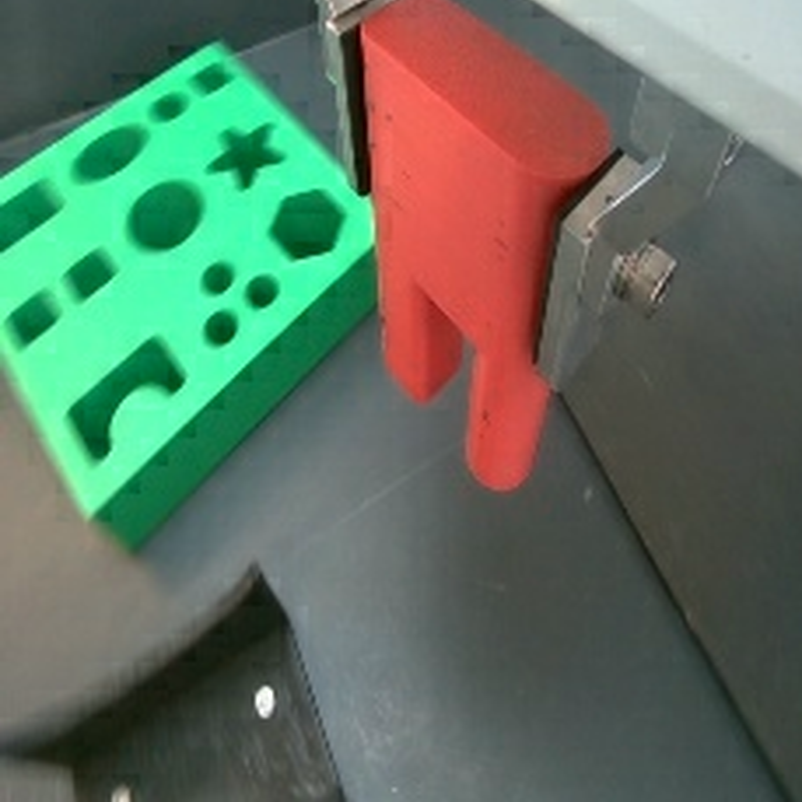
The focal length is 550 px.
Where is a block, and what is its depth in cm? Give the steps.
Position in the image: (173, 267)
Opposite edges: (33, 161), (276, 404)
Apparent span = sqrt((276 - 33)^2 + (404 - 161)^2) = 344 px
Actual span ≈ 23.4 cm
Depth = focal length * actual span / apparent span = 550 * 23.4 / 344 = 37.4 cm
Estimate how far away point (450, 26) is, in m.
0.12
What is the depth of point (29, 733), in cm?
23.7
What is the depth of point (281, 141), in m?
0.42
